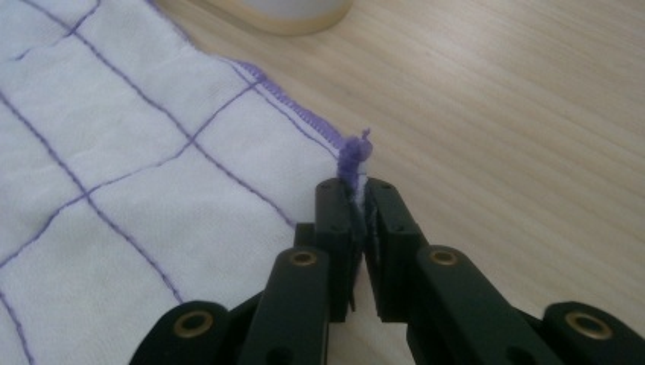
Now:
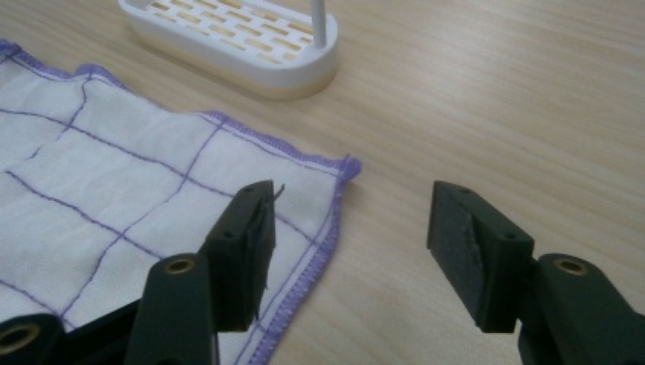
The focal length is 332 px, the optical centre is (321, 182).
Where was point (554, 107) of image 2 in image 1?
[606, 71]
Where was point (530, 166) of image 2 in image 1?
[573, 138]
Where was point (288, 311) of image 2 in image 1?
hidden
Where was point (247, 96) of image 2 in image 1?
[238, 27]
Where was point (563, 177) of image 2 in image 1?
[612, 154]
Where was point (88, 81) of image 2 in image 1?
out of view
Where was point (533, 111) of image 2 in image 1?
[580, 75]
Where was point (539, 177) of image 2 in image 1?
[583, 152]
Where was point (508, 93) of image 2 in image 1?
[553, 51]
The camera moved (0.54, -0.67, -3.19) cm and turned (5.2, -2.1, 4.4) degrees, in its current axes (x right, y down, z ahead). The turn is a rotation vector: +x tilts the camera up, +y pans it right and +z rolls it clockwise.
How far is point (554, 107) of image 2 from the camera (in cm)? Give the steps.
Same point in image 1: (606, 71)
Lens distortion: small
With the camera's turn undone = (606, 71) rotated by (-5.2, 2.1, -4.4) degrees = (611, 79)
Shift in x = 611 - 554 = 57 px
Pixels from centre = 611 - 321 = 290 px
Depth = (focal length * move right - pixels from centre * move ahead) / shift = (332 * 0.54 - 290 * (-3.19)) / 57 = (179.28 - (-925.1)) / 57 = 1104.38 / 57 = 19.4 cm
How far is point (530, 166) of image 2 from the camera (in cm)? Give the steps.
Same point in image 1: (573, 138)
Lens distortion: small
With the camera's turn undone = (573, 138) rotated by (-5.2, 2.1, -4.4) degrees = (587, 148)
Shift in x = 587 - 530 = 57 px
Pixels from centre = 587 - 321 = 266 px
Depth = (focal length * move right - pixels from centre * move ahead) / shift = (332 * 0.54 - 266 * (-3.19)) / 57 = (179.28 - (-848.54)) / 57 = 1027.82 / 57 = 18.0 cm
